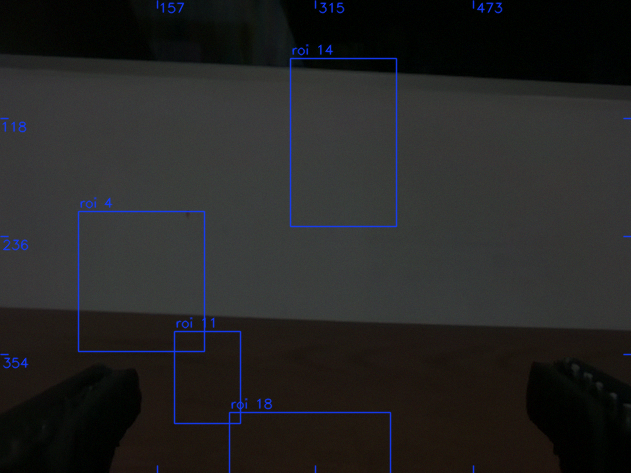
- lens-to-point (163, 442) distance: 0.435m
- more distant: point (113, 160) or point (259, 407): point (113, 160)
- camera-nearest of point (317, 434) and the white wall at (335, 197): point (317, 434)
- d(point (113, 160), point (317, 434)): 0.464m
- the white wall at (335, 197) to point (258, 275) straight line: 0.169m
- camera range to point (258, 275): 0.659m
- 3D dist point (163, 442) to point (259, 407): 0.104m
